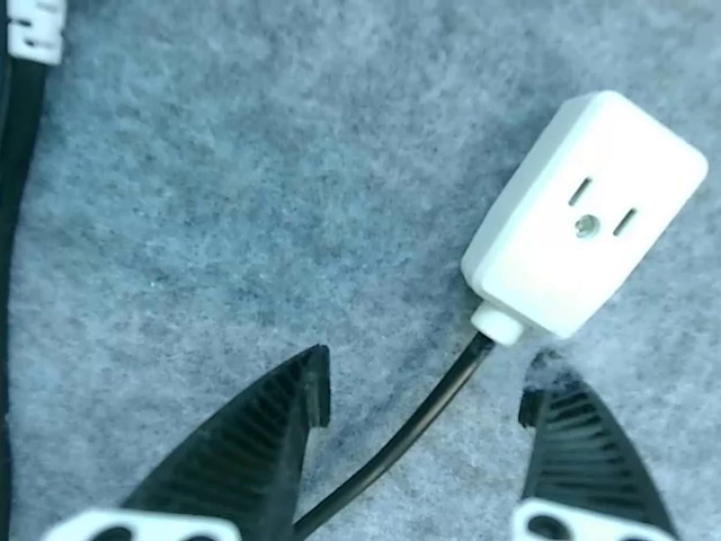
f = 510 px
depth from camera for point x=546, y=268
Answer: 10.8 cm
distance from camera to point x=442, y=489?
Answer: 14.2 cm
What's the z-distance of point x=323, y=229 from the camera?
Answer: 12.3 cm
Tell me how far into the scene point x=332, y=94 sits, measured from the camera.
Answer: 11.6 cm
